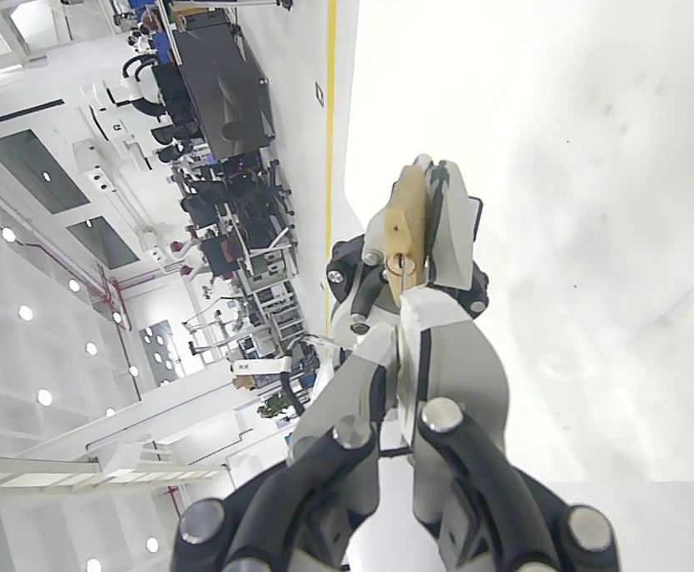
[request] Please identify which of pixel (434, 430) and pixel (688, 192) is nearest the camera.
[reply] pixel (434, 430)
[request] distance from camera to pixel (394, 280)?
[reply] 15.9cm
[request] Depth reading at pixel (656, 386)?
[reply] 28.9cm
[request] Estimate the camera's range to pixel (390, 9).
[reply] 42.7cm
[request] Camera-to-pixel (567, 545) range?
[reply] 6.1cm
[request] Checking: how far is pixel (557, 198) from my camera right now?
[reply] 31.5cm
